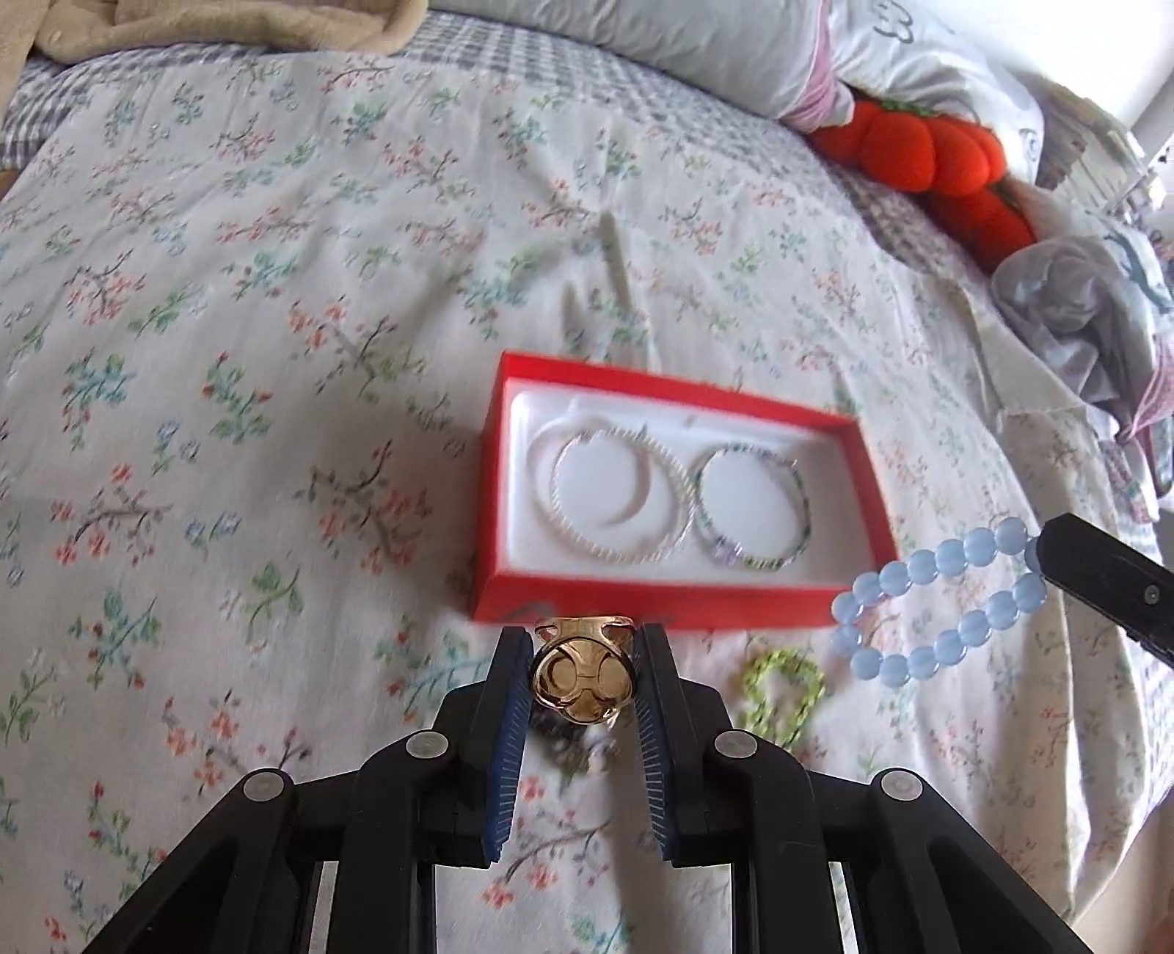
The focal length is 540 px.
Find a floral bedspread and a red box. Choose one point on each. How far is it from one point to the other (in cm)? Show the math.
Floral bedspread: at (271, 276), depth ≈ 24.3 cm
Red box: at (507, 594), depth ≈ 17.8 cm
Difference across the image ≈ 21.4 cm
Depth difference = 24.3 - 17.8 = 6.5 cm
Straight-line distance = √(difference across the image² + depth difference²) = √(21.4² + 6.5²) = 22.4 cm
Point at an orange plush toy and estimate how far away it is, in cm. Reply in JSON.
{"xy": [947, 160], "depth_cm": 57.1}
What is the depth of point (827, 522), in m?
0.24
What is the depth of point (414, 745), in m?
0.08
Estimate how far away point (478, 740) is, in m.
0.08
